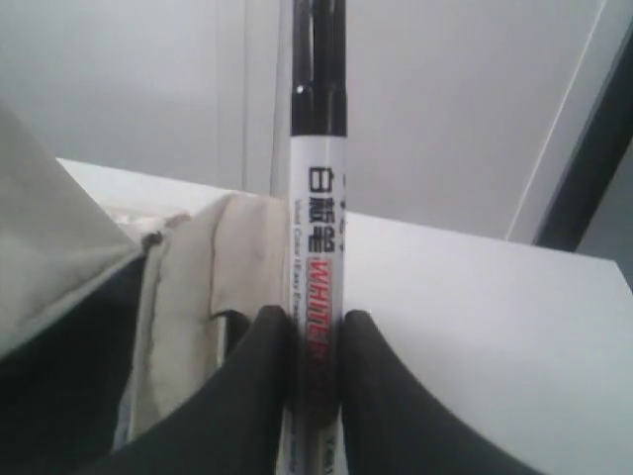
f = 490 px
Where along the depth axis is point (454, 289), counting from the camera? Answer in a sentence.
Answer: The range from the camera to point (454, 289) is 51.5 cm.
Tell me how far into the scene the marker sits, measured from the camera. Answer in a sentence. If it isn't there, say 'none'.
Answer: The depth of the marker is 10.5 cm.
